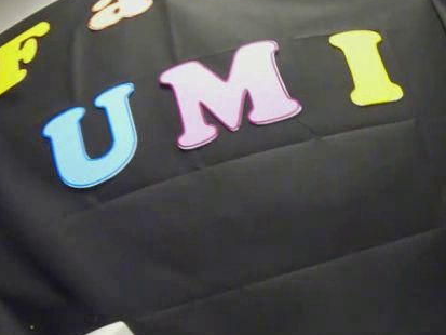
The actual distance between point (243, 217) and the black cloth wall at (326, 233) is close to 23.4 cm.
From the lens, point (243, 217) is about 95.7 cm away.
Seen from the camera, point (280, 152) lies at a depth of 99.4 cm.
